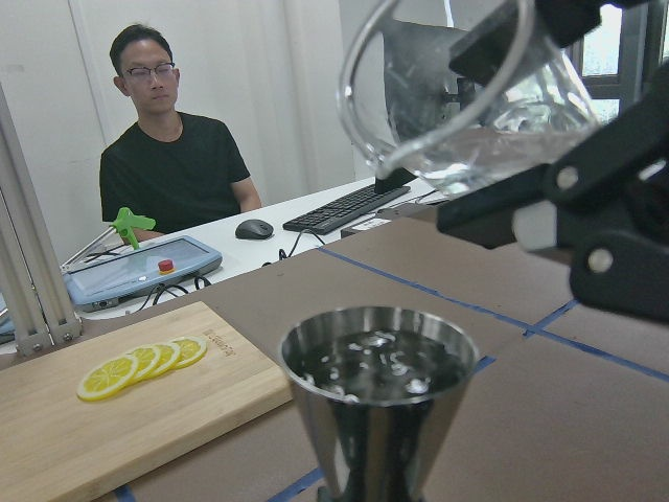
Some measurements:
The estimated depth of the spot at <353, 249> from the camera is 79 cm.
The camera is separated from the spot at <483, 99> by 12 cm.
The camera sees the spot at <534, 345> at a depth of 48 cm.
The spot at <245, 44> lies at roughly 269 cm from the camera.
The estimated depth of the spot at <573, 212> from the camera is 10 cm.
